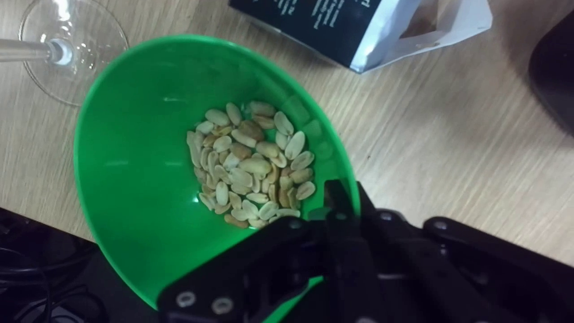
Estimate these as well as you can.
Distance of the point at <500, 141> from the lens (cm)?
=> 25.0 centimetres, roughly.
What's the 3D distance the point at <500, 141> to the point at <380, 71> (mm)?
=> Roughly 108 millimetres in a straight line.
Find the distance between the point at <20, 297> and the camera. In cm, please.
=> That's 32.7 centimetres.
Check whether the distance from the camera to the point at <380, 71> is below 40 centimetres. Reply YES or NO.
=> YES
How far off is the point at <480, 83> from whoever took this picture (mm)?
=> 237 millimetres from the camera.
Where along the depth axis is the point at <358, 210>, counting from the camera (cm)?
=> Looks like 13.9 centimetres.
